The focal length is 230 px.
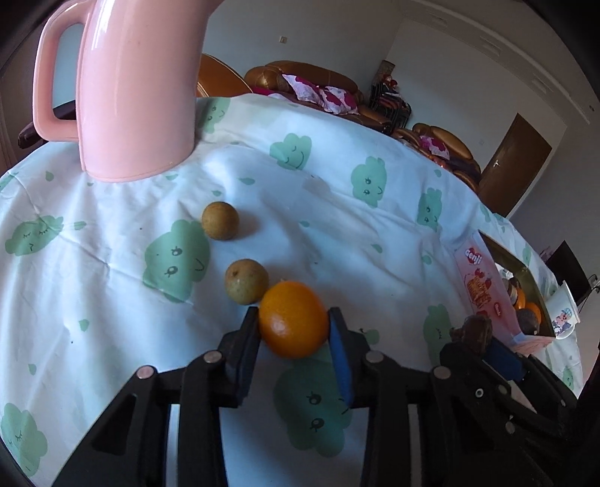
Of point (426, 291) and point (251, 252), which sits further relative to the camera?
point (426, 291)

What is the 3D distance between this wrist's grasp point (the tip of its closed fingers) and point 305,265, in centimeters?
4.1

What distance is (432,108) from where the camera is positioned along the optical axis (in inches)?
112.69

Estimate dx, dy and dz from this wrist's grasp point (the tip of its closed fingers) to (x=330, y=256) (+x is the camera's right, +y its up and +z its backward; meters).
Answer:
(0.028, 0.035, -0.042)

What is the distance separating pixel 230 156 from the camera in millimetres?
209

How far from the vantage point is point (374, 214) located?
9.20 inches

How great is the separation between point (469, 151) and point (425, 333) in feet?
13.56

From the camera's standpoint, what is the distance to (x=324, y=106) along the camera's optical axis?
6.542 ft

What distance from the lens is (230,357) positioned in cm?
7.8

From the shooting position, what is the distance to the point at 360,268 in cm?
17.4

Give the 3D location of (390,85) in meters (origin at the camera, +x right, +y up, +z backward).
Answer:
(1.666, 2.941, -2.871)

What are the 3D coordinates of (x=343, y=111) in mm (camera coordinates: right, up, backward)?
(582, 1678, -2228)

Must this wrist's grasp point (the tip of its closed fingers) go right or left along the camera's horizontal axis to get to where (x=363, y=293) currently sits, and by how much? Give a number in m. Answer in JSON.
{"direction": "right", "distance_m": 0.051}

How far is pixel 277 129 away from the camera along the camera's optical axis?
232mm

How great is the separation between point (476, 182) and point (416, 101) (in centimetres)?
184.0

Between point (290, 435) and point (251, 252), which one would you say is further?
point (251, 252)

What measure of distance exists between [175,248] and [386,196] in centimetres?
22.9

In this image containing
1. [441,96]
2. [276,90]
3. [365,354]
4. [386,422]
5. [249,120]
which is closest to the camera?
[386,422]

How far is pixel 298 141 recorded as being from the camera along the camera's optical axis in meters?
0.24

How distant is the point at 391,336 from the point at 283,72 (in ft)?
8.57

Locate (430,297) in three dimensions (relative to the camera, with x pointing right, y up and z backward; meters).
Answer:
(0.124, -0.037, -0.178)

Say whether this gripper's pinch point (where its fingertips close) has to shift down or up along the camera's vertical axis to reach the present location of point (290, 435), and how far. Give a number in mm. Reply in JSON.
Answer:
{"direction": "down", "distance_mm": 54}

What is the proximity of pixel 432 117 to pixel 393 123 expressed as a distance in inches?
33.00

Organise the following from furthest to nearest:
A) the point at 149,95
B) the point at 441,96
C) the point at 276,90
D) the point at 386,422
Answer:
the point at 441,96 > the point at 276,90 > the point at 149,95 > the point at 386,422

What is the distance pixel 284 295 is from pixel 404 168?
0.24 metres

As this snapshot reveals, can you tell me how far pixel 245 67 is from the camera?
177.2 centimetres

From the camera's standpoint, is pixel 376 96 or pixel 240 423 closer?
pixel 240 423
